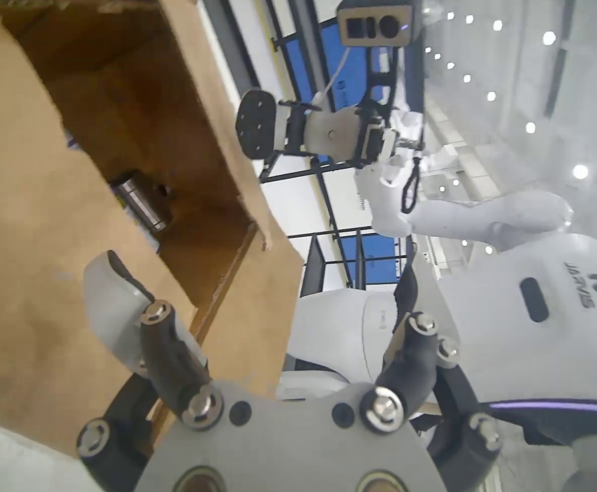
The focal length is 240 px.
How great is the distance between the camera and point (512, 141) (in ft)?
14.625

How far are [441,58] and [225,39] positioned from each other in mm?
5134

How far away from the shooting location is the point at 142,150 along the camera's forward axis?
12.27 inches

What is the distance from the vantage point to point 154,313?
0.076m

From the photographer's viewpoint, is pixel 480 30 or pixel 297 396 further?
pixel 480 30

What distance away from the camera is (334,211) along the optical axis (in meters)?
3.740

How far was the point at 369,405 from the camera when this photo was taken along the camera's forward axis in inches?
2.23

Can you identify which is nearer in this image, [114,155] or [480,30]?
[114,155]

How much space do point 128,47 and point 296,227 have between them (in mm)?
2522

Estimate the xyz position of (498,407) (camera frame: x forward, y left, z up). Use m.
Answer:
(0.329, -0.287, -0.231)

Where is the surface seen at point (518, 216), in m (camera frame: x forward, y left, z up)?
(0.456, -0.426, 0.057)

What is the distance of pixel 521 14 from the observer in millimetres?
3403

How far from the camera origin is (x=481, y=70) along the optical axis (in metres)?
4.137

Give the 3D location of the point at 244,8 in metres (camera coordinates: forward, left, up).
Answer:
(2.033, 0.487, 2.148)

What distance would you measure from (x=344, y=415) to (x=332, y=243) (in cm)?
392.1

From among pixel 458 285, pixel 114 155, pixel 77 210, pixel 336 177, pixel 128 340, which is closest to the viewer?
pixel 128 340

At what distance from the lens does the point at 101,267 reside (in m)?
0.081

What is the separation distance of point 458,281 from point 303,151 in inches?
14.60

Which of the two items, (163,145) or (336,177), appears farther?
(336,177)

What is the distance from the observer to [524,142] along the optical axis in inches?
169.00

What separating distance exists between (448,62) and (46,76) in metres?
5.960

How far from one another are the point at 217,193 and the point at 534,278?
471 mm

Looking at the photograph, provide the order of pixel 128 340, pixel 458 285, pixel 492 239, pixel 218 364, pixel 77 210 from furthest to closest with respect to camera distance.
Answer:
pixel 492 239 > pixel 458 285 > pixel 218 364 > pixel 77 210 > pixel 128 340
